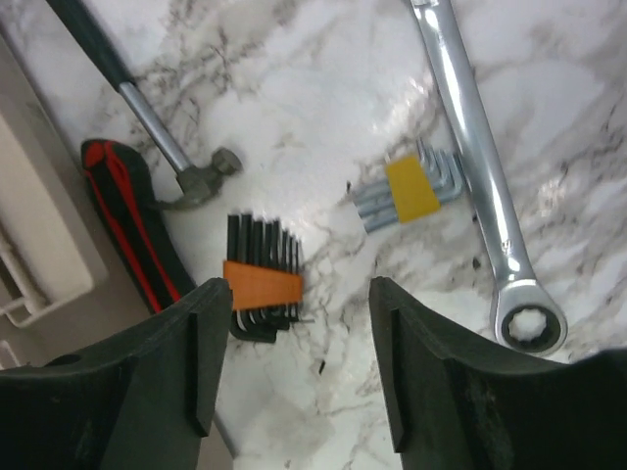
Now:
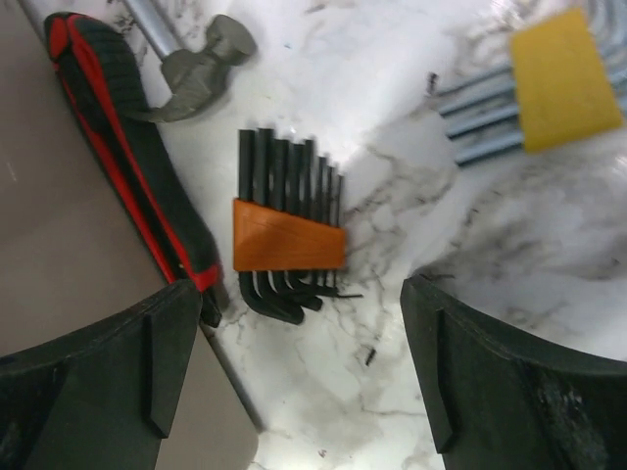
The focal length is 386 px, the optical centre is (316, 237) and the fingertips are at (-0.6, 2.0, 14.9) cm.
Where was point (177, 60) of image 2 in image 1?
[191, 172]
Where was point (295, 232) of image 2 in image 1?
[268, 279]
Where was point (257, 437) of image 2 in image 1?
[232, 461]
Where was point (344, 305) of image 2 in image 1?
[301, 330]
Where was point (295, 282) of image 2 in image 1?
[269, 314]
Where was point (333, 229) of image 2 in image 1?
[294, 276]
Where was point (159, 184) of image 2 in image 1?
[163, 253]
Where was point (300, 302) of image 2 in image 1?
[275, 324]
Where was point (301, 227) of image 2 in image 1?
[272, 276]
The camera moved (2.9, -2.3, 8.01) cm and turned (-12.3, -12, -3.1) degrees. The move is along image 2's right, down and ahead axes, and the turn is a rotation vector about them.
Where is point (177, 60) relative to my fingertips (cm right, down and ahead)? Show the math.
In image 1: (191, 172)
Lens distortion: small
Without the rotation = (191, 172) rotated by (12.3, 12, 3.1) degrees = (277, 82)
Disparity in x = 277 - 177 = 100 px
Pixels from centre = 277 - 316 = -39 px
Depth = (focal length * move right - pixels from centre * move ahead) / disparity = (386 * 2.9 - (-39) * 8.01) / 100 = (1119.4 - (-312.39)) / 100 = 1431.79 / 100 = 14.3 cm
Right of the camera = (x - centre x) * depth / focal length = (177 - 316) * 14.3 / 386 = -5.1 cm
Down from the camera = (y - centre y) * depth / focal length = (60 - 237) * 14.3 / 386 = -6.6 cm
From the fingertips = (right, down, depth) - fingertips = (-5.1, -6.6, 14.3) - (-0.6, 2.0, 14.9) = (-4.5, -8.6, -0.6) cm
Between the fingers? no
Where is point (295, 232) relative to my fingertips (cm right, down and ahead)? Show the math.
In image 1: (268, 279)
Lens distortion: small
Without the rotation = (268, 279) rotated by (12.3, 12, 3.1) degrees = (350, 195)
Disparity in x = 350 - 295 = 55 px
Pixels from centre = 350 - 316 = 34 px
Depth = (focal length * move right - pixels from centre * move ahead) / disparity = (386 * 2.9 - 34 * 8.01) / 55 = (1119.4 - 272.34) / 55 = 847.06 / 55 = 15.4 cm
Right of the camera = (x - centre x) * depth / focal length = (295 - 316) * 15.4 / 386 = -0.8 cm
Down from the camera = (y - centre y) * depth / focal length = (232 - 237) * 15.4 / 386 = -0.2 cm
From the fingertips = (right, down, depth) - fingertips = (-0.8, -0.2, 15.4) - (-0.6, 2.0, 14.9) = (-0.2, -2.2, 0.5) cm
Between the fingers? no
